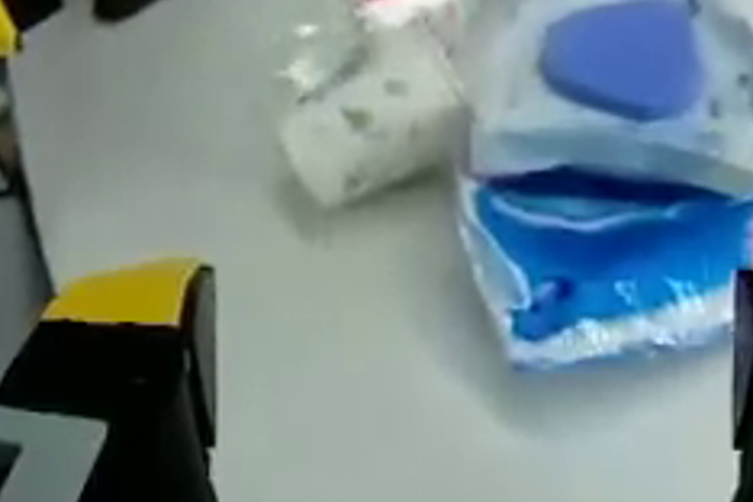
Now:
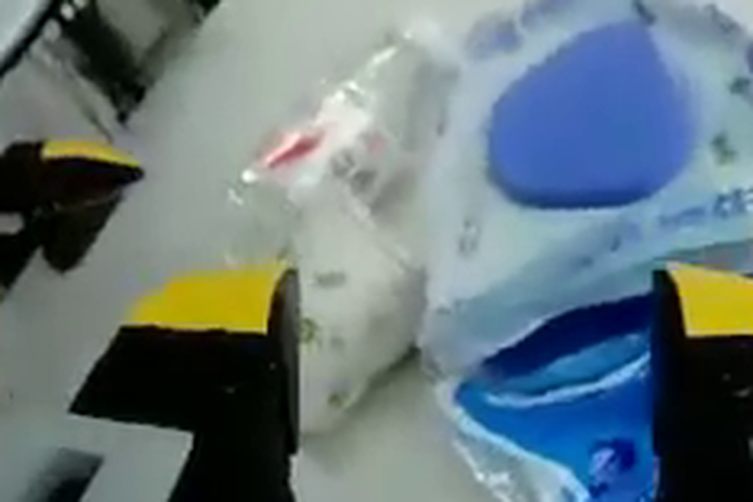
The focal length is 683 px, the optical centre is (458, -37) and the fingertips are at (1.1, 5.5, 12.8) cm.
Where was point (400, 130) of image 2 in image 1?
[469, 13]
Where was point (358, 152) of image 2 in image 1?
[435, 15]
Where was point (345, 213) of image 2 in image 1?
[424, 47]
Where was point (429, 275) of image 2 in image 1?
[474, 111]
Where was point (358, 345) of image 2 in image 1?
[395, 147]
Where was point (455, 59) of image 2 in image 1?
out of view
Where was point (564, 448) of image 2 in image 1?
[527, 265]
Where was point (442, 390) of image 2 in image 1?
[465, 187]
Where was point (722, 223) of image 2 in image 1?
[699, 146]
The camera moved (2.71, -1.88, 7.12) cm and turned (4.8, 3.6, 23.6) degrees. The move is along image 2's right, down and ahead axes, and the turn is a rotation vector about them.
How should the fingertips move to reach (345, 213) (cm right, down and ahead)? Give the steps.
In image 1: (424, 47)
Lens distortion: too large to triangulate
Depth by eye ~ 22.0 cm
Right of the camera ~ -3.9 cm
Down from the camera ~ 8.6 cm
Offset = (right, down, depth) - fingertips = (-3.9, 8.6, 22.0) - (1.1, 5.5, 12.8) = (-5.0, 3.1, 9.2) cm
Would closing now pinch that exact spot? no
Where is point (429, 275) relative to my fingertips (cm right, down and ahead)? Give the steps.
In image 1: (474, 111)
Lens distortion: too large to triangulate
Depth by eye ~ 19.3 cm
Right of the camera ~ -0.9 cm
Down from the camera ~ 9.5 cm
Offset = (right, down, depth) - fingertips = (-0.9, 9.5, 19.3) - (1.1, 5.5, 12.8) = (-2.0, 4.0, 6.5) cm
Would closing now pinch that exact spot? no
